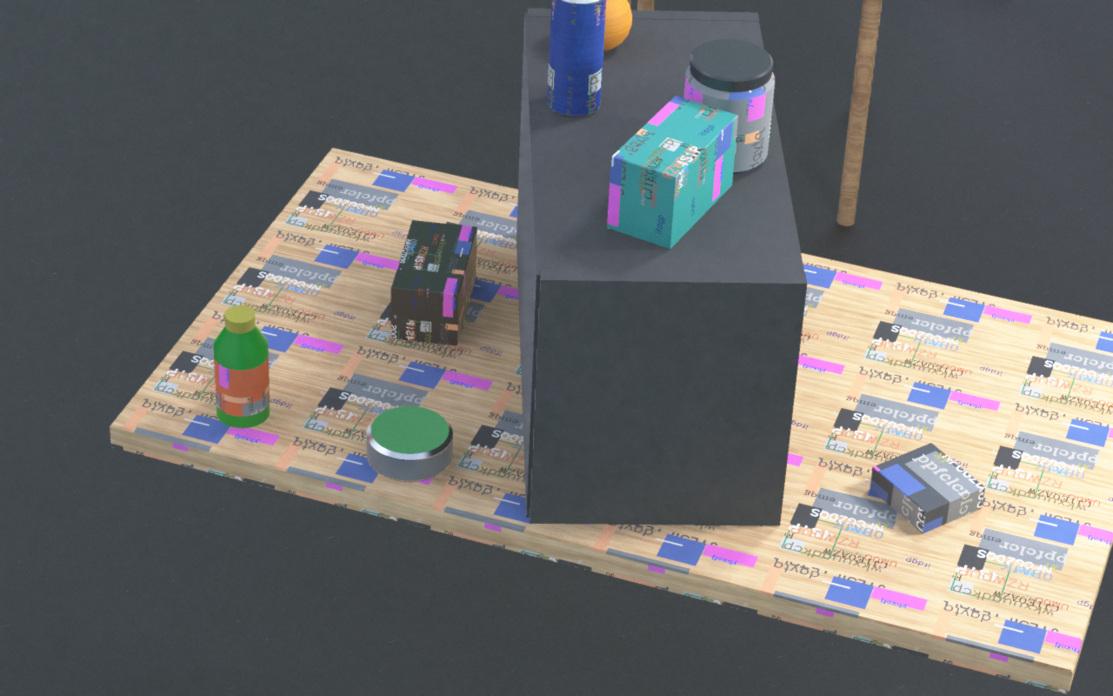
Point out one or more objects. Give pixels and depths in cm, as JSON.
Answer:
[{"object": "bottle", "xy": [242, 371], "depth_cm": 273.8}]

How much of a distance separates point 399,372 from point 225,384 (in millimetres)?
201

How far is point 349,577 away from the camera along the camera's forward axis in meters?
3.692

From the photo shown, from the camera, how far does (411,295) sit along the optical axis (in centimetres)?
287.5

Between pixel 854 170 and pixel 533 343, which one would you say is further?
pixel 854 170

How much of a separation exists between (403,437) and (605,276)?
0.320m

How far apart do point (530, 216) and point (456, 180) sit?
0.510 meters

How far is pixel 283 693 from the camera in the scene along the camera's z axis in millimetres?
3507

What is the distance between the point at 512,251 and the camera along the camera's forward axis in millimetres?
3052

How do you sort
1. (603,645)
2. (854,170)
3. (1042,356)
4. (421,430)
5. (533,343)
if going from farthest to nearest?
1. (854,170)
2. (603,645)
3. (1042,356)
4. (421,430)
5. (533,343)

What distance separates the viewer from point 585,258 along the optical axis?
2540mm

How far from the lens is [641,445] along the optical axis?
103.34 inches

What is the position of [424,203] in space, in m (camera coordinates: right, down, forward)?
(-0.148, -0.163, 3.124)

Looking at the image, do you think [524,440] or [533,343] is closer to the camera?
[533,343]

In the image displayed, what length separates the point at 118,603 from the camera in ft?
11.917

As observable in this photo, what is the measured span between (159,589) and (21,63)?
4.567 feet

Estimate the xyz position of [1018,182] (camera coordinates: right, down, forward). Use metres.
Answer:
(0.756, -0.271, 4.549)

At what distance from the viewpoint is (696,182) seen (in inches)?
100.80
